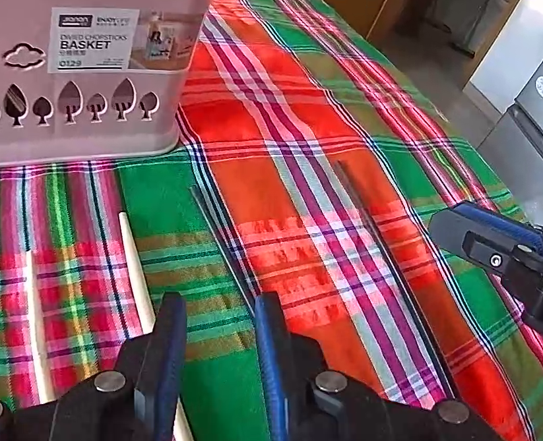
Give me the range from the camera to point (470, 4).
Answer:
about 122 in
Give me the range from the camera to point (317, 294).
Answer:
about 8 in
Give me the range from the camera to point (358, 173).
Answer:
about 11 in
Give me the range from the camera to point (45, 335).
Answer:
about 6 in
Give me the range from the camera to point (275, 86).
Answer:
about 12 in
